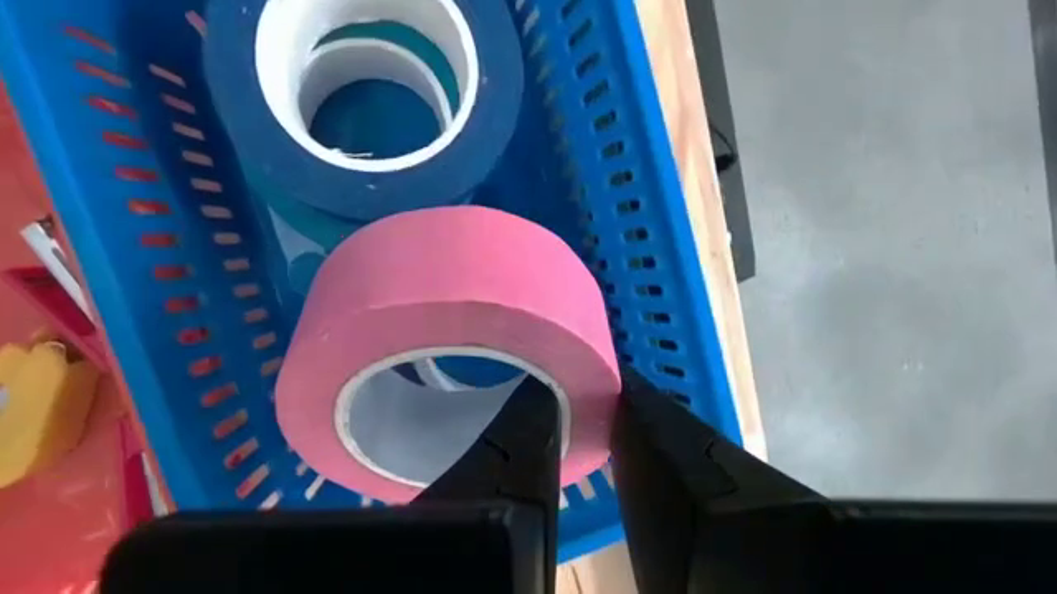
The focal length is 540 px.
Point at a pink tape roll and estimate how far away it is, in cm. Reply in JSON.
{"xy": [453, 281], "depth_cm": 8.4}
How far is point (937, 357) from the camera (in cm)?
117.8
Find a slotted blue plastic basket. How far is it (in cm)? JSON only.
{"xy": [167, 228], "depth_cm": 11.0}
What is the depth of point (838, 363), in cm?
113.0
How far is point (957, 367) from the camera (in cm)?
119.1
